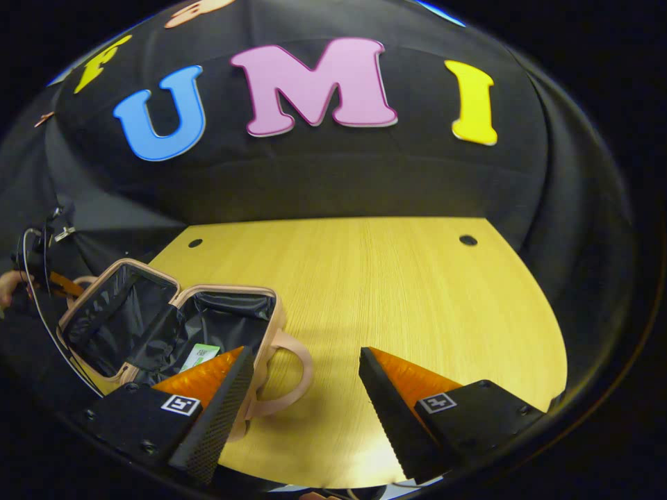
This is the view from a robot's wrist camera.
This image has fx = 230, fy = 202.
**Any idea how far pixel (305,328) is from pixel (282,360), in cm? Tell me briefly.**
Somewhere around 8.1 centimetres.

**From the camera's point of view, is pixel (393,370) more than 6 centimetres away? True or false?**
true

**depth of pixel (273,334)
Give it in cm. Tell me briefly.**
About 30.5 centimetres.

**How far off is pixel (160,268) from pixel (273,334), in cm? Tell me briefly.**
About 50.8 centimetres, straight-line.

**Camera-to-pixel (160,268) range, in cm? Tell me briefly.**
Somewhere near 53.4 centimetres.

